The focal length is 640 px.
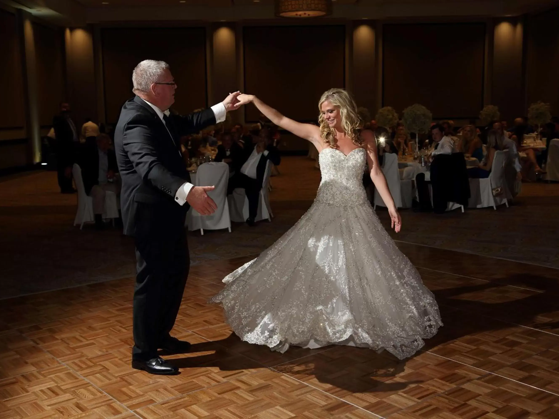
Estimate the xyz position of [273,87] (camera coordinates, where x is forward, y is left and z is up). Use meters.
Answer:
(17.98, 0.18, 3.41)

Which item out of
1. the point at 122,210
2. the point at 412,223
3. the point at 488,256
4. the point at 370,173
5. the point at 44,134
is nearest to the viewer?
the point at 122,210

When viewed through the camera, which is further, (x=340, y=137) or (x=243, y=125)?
(x=243, y=125)

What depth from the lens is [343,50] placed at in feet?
58.2

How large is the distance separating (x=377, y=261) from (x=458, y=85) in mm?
15232

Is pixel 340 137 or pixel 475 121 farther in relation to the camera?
pixel 475 121

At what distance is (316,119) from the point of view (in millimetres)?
17669

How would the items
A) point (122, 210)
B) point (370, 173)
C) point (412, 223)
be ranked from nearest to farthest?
point (122, 210), point (370, 173), point (412, 223)

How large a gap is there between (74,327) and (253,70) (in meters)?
14.6

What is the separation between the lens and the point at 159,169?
2.89m

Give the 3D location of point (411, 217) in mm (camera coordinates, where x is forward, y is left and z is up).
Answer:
(8003, -1652, -101)

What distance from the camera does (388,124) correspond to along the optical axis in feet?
34.2

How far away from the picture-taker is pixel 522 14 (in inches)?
665

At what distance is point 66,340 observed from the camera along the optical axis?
12.3 feet

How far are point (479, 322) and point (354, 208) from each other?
1.06 meters

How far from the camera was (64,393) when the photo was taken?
303 cm

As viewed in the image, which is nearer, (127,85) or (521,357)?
(521,357)

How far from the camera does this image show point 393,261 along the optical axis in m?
3.81

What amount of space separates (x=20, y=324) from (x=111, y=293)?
814 millimetres

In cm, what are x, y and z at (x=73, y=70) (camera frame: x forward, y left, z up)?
(1710, 548, 371)

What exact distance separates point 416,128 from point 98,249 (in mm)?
4788

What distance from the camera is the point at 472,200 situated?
8.58m

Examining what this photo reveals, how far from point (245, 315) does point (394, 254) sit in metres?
0.96
